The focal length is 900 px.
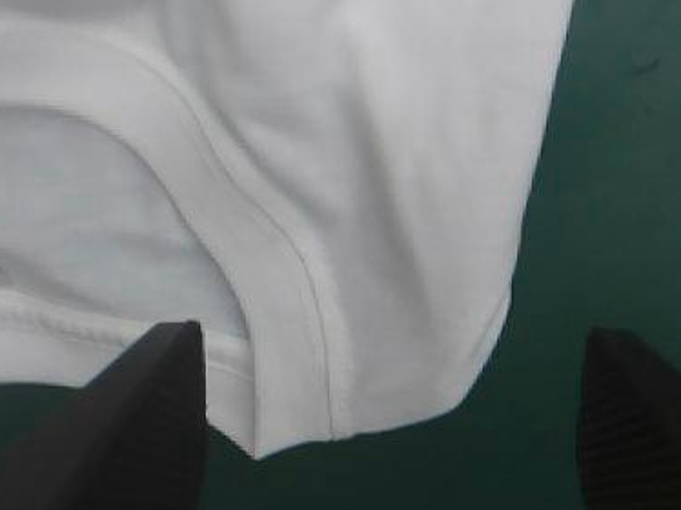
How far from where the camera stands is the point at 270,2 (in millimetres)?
203

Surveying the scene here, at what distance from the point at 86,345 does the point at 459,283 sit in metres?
0.097

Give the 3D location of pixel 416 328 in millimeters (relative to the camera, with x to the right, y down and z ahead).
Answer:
(19, 18, 224)

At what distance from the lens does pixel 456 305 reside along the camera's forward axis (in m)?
0.221

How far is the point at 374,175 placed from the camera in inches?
8.40

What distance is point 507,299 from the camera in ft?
0.726

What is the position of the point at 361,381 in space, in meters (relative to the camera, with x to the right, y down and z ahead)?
(0.005, 0.031, 0.231)

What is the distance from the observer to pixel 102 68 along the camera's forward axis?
21.5 cm

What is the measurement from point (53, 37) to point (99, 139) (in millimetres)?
26

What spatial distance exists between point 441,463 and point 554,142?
0.292ft

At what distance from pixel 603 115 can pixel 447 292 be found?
56 mm

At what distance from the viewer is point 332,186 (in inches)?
8.50

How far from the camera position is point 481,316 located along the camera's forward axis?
22.1cm

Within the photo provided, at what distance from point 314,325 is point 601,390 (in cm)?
12.3

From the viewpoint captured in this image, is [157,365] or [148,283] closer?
[157,365]

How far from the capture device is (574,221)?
0.215 m

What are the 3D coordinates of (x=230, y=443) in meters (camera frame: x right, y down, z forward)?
(-0.029, 0.049, 0.246)

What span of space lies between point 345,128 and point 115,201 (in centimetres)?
6.0

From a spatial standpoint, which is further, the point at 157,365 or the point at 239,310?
the point at 239,310

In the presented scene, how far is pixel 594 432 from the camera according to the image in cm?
11.5

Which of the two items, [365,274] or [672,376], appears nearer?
[672,376]
